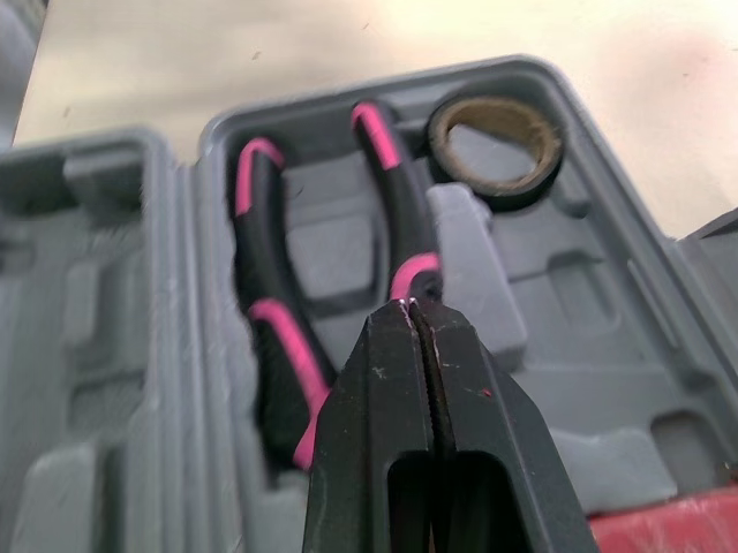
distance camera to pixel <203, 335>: 11.2 centimeters
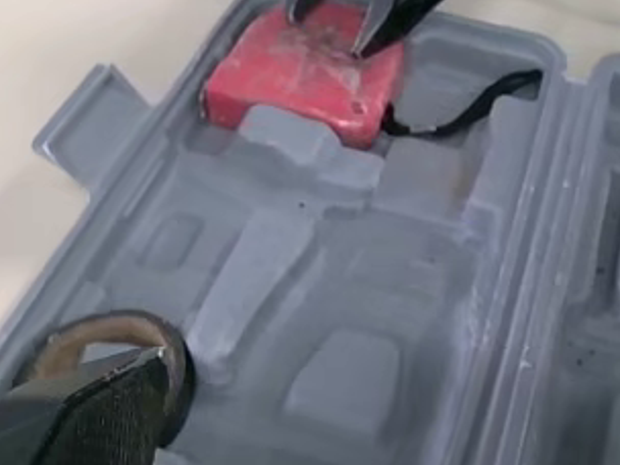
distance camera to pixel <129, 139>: 25.4 centimeters
